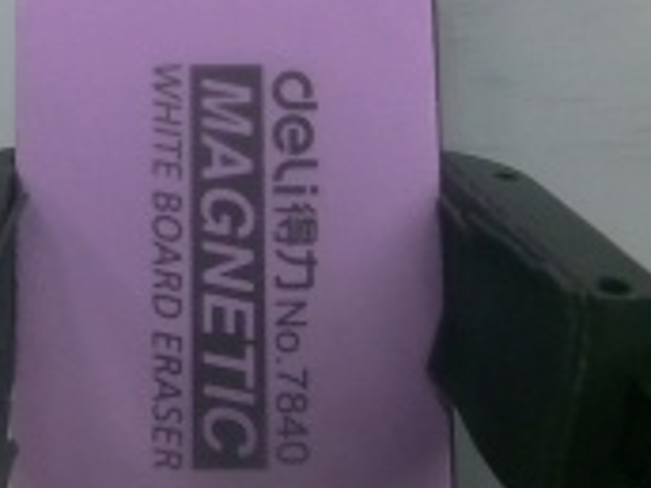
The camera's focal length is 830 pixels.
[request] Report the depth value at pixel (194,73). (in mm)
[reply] 83 millimeters.
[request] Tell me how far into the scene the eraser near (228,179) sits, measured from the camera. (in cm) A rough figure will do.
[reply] 8 centimeters.
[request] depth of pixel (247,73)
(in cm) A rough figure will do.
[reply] 8 centimeters.
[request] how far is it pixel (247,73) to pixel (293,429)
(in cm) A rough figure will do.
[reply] 4 centimeters.
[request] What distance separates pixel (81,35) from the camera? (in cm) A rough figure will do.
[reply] 8 centimeters.
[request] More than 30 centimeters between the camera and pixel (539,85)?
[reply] No.
